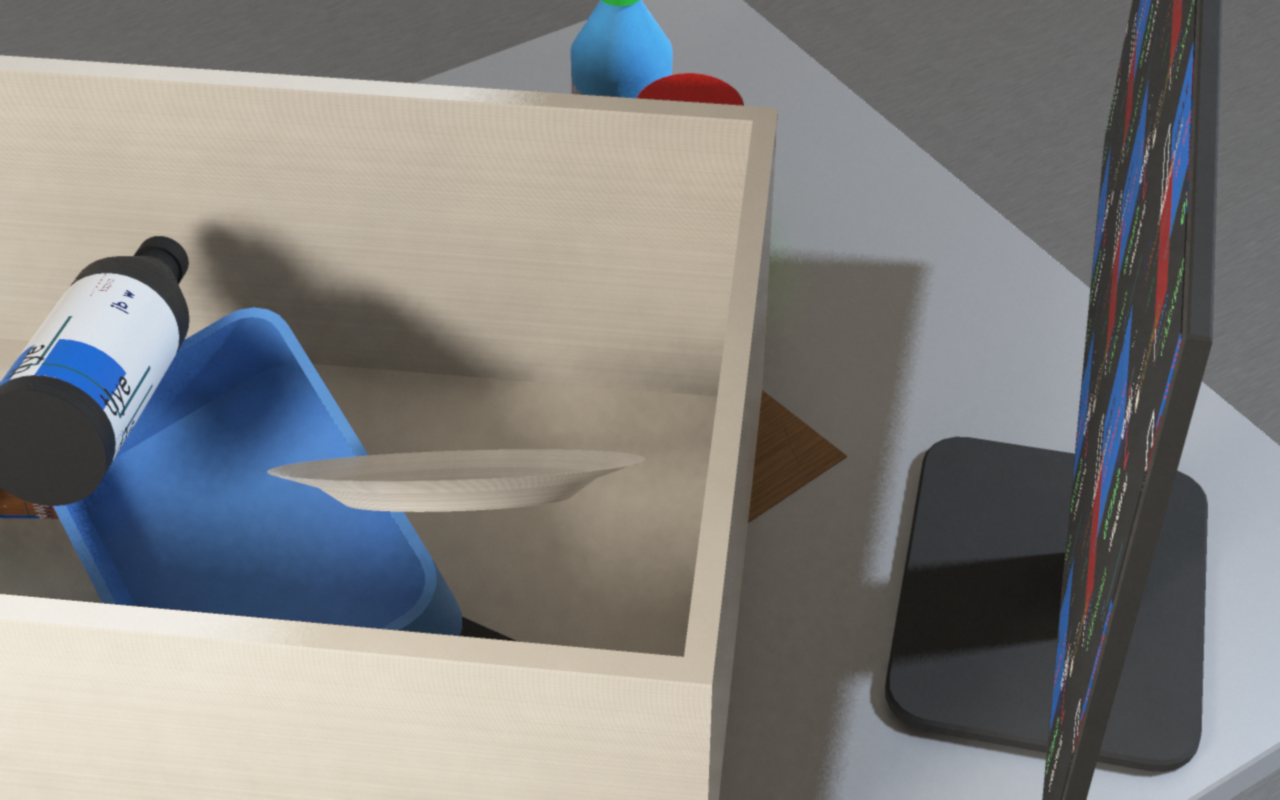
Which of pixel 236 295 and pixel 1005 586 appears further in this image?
pixel 236 295

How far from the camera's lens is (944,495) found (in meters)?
1.182

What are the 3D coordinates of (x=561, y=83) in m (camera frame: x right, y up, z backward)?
(-0.059, 0.238, -1.492)

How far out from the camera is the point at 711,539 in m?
0.881

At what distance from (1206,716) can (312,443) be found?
521 millimetres

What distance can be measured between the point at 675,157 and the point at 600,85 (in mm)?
177

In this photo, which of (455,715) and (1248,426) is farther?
(1248,426)

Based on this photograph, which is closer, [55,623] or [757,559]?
[55,623]

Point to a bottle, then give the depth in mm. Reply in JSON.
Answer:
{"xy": [91, 373], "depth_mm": 983}

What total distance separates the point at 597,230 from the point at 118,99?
0.286 meters

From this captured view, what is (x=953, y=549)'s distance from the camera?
115.2 cm

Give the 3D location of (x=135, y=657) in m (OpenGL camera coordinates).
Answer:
(-0.219, -0.112, -0.859)

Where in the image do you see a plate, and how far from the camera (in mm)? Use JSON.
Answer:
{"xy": [457, 469], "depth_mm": 1053}

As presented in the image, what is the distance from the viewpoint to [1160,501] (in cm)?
66.0

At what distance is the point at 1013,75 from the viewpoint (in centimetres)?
269.5

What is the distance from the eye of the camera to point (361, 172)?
3.794 feet

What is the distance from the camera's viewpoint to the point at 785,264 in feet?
4.414

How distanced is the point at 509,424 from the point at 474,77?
1.220 ft

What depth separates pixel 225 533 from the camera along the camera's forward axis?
3.665 ft
